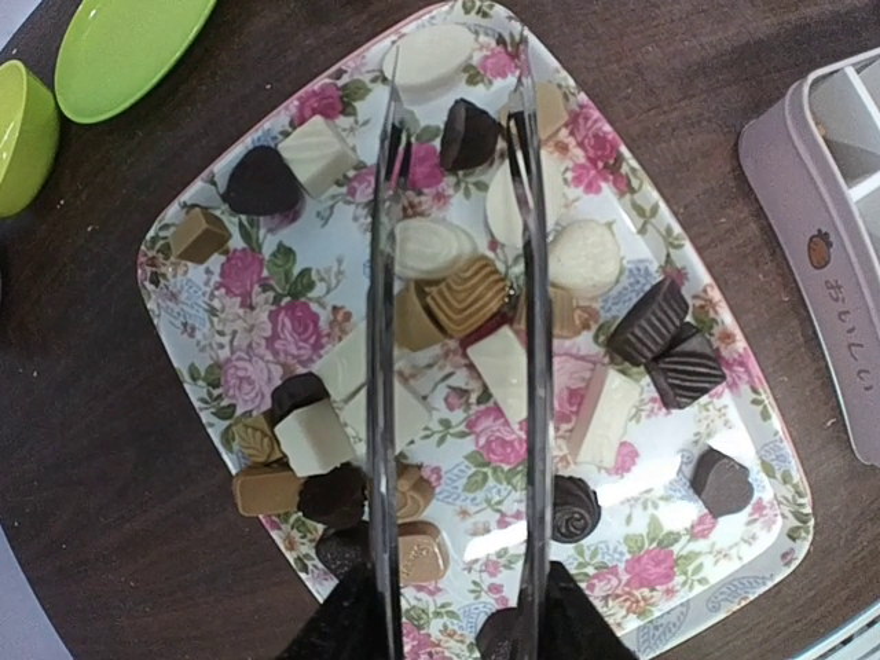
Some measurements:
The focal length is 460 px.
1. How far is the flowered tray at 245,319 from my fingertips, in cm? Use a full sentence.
The distance from the fingertips to the flowered tray at 245,319 is 16 cm.
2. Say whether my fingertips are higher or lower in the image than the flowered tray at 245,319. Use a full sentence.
The fingertips are lower in the image.
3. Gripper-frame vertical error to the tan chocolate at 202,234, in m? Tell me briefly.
You'd move 0.06 m up.
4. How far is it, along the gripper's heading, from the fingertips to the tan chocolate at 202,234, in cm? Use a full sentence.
The remaining forward travel before the fingers are even with the tan chocolate at 202,234 is 12 cm.
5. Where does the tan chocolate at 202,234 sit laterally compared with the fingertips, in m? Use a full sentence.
The side offset from the fingertips to the tan chocolate at 202,234 works out to 0.11 m to the left.
